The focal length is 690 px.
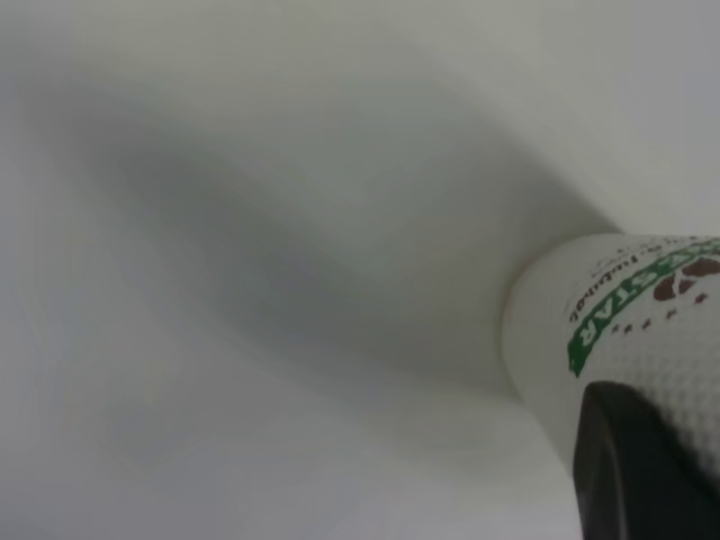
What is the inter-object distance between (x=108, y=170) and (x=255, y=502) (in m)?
0.113

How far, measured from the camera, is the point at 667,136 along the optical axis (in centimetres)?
22.3

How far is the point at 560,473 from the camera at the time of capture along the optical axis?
0.788ft

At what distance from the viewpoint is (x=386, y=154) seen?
211 millimetres

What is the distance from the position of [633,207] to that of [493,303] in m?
0.054

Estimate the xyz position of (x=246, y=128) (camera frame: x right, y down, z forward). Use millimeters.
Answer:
(-35, -44, 203)

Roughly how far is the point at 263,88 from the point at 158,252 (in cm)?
5.8

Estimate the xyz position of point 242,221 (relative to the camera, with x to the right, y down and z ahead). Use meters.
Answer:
(-0.038, -0.017, 0.207)

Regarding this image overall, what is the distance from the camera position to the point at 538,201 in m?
0.221

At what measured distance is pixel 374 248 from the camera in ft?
0.708

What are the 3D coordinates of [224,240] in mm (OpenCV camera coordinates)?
(-43, -11, 208)

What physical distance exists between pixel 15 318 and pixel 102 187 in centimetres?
4.6

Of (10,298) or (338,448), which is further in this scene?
(338,448)

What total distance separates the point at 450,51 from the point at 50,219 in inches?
5.00

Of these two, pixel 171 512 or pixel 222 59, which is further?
pixel 171 512

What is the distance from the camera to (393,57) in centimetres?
20.6

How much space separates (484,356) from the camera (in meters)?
0.228

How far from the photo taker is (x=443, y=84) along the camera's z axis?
0.210m

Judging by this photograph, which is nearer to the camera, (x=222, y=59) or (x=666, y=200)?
(x=222, y=59)

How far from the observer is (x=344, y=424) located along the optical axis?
225 millimetres

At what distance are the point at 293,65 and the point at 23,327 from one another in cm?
11.0
